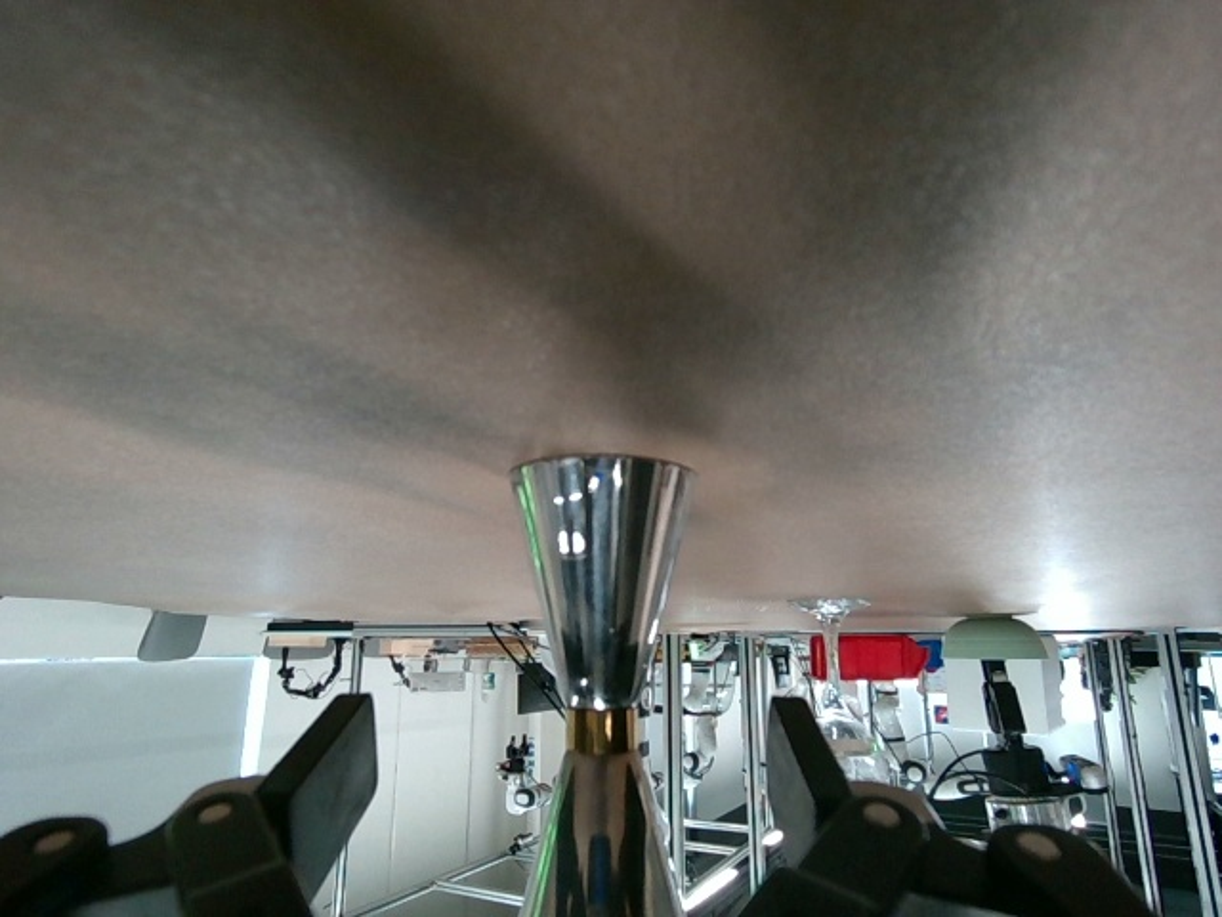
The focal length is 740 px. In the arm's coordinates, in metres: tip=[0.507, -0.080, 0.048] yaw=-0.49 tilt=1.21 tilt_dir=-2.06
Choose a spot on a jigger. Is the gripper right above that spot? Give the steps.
Jigger: at (600, 514)
Where the gripper would land: (570, 492)
Gap right in the picture ≈ 0.008 m
Gap up in the picture ≈ 0.034 m, after correcting for the viewing angle (in raw pixels, the point is below the landing spot)
Picture right, in the arm's axes = (cos(yaw), sin(yaw)) = (cos(-0.49), sin(-0.49)) = (0.882, -0.471)
Picture up, in the arm's axes = (-sin(yaw), cos(yaw)) = (0.471, 0.882)
Move = gap right * picture right + gap up * picture up = 0.008 * (0.882, -0.471) + 0.034 * (0.471, 0.882) = (0.023, 0.026) m
Target = tip + move = (0.507, -0.080) + (0.023, 0.026) = (0.530, -0.054) m
Distance to move = sqrt(0.023^2 + 0.026^2) = 0.035 m
Lined up (within 0.02 m)? 0.035 >= 0.02, so no
